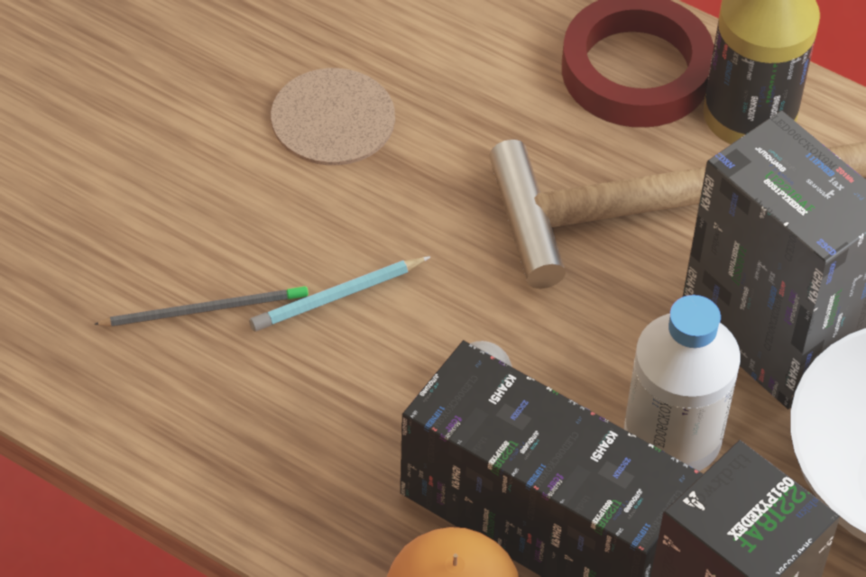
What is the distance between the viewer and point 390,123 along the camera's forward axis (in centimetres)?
169.2

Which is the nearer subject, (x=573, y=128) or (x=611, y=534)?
(x=611, y=534)

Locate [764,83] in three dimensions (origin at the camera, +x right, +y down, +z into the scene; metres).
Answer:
(0.226, -0.140, 1.636)

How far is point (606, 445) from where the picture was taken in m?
1.430

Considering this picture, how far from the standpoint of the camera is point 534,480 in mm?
1414

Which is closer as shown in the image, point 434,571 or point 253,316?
point 434,571

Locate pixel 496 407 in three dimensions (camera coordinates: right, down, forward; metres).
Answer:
(0.038, 0.071, 1.445)

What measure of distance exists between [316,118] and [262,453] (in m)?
0.279

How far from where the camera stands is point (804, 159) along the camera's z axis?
1.479 metres

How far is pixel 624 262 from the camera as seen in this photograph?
5.343 feet

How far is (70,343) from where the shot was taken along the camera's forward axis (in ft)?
5.175

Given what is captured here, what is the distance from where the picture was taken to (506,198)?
163.4cm

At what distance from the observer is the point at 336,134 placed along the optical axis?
5.529 ft

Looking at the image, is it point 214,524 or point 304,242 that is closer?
point 214,524

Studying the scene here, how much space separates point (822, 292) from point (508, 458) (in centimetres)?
21.9

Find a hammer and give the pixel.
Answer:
(592, 203)

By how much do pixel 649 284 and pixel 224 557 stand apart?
13.77 inches

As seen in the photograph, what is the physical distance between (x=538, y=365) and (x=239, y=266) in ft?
0.704
